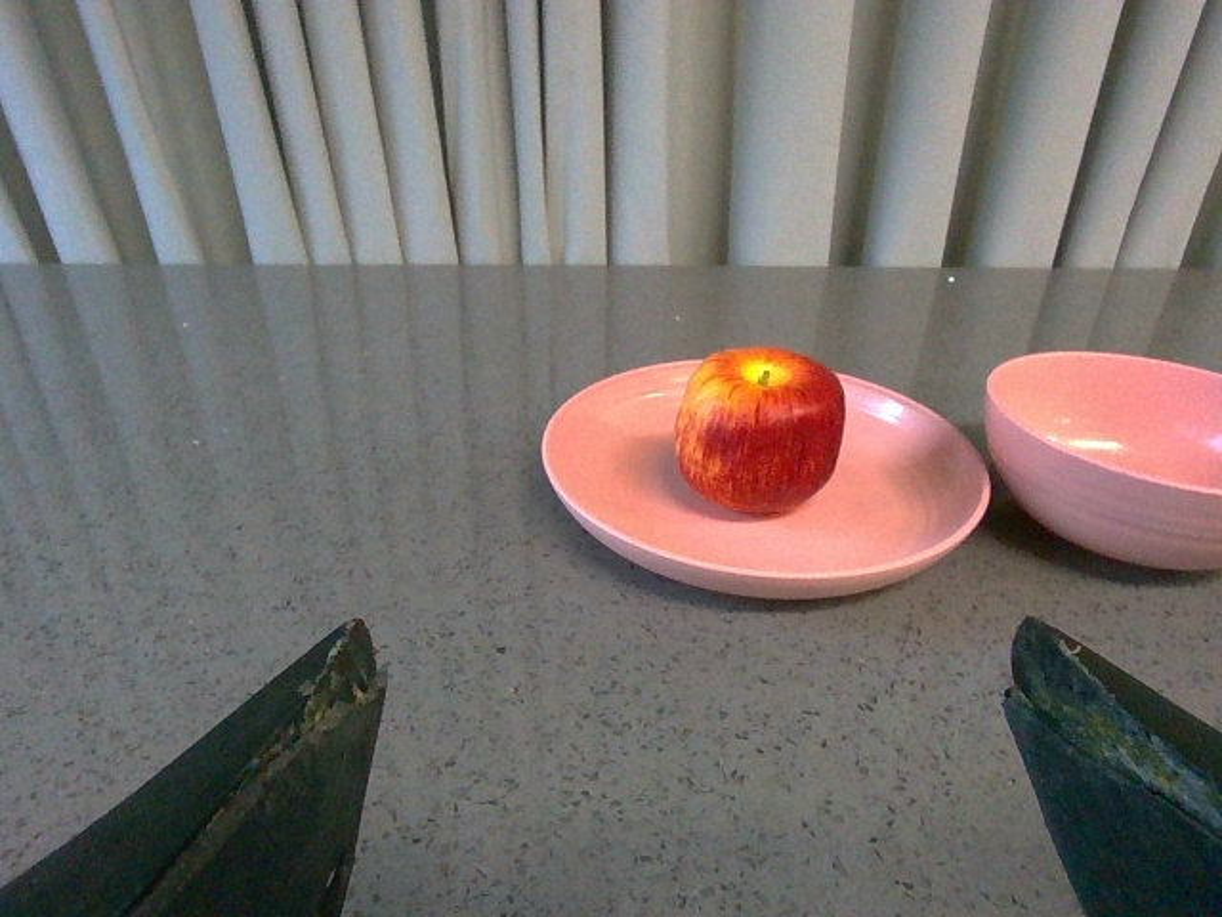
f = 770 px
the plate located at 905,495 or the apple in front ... apple
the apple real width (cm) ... 7
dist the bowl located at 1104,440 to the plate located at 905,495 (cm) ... 11
